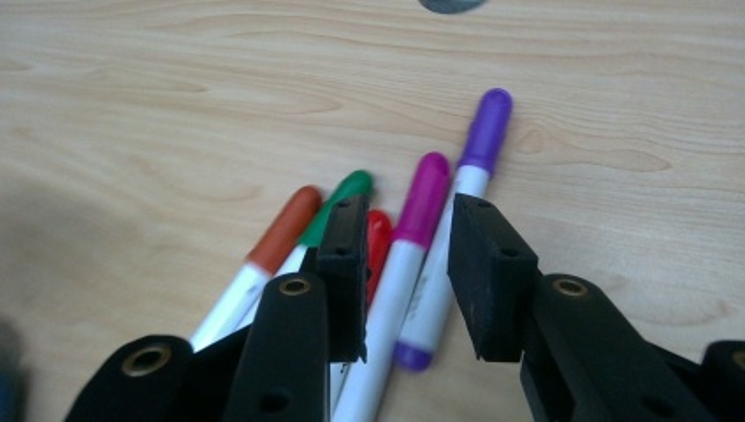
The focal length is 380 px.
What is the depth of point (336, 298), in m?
0.077
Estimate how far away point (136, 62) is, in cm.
27.9
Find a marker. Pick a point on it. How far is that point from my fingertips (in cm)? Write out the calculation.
Where the fingertips would meet: at (401, 232), depth ≈ 11.2 cm
Marker: at (362, 387), depth ≈ 14.4 cm
Ahead = object depth - fingertip depth = 14.4 - 11.2 = 3.2 cm
Right of the fingertips ≈ -1.2 cm
Down from the fingertips ≈ 6.1 cm
Distance = sqrt(ahead^2 + right^2 + down^2) = sqrt(3.2^2 + (-1.2)^2 + 6.1^2) = 7.0 cm
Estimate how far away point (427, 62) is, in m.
0.219
